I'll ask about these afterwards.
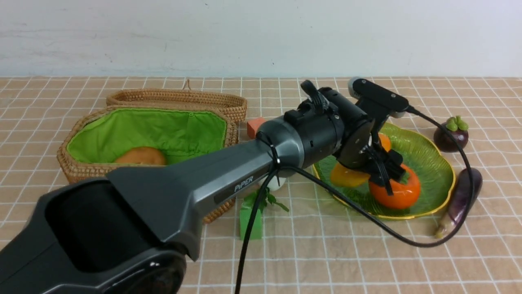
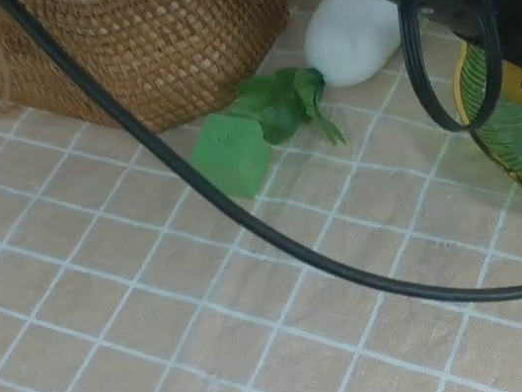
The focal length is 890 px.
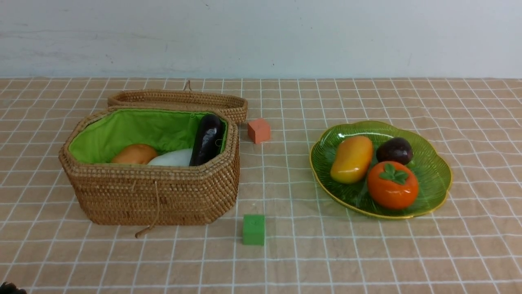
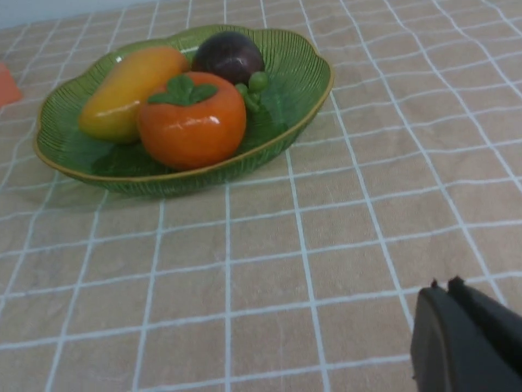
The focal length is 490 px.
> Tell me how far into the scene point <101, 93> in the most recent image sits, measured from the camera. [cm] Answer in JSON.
{"estimate_cm": 40}
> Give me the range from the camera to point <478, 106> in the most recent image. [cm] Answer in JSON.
{"estimate_cm": 40}
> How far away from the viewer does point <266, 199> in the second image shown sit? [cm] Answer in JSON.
{"estimate_cm": 56}
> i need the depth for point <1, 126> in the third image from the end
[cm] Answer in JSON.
{"estimate_cm": 65}
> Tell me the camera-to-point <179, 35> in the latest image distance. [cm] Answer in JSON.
{"estimate_cm": 51}
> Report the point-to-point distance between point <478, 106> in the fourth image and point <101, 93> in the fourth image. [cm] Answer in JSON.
{"estimate_cm": 30}
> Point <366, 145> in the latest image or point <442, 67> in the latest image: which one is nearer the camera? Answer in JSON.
{"estimate": "point <366, 145> in the latest image"}
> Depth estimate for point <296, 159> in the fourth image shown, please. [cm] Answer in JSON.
{"estimate_cm": 39}
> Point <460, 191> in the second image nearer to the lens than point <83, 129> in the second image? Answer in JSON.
{"estimate": true}
